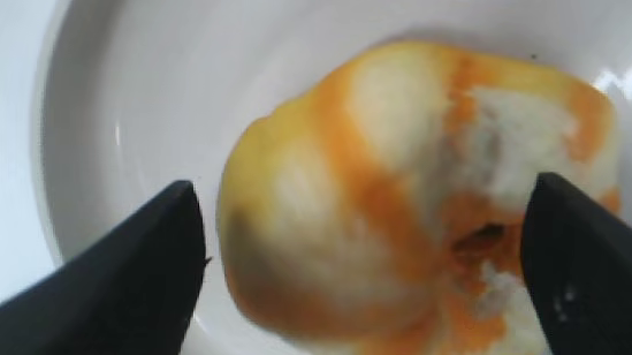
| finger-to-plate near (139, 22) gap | 83 mm |
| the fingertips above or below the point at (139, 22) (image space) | below |
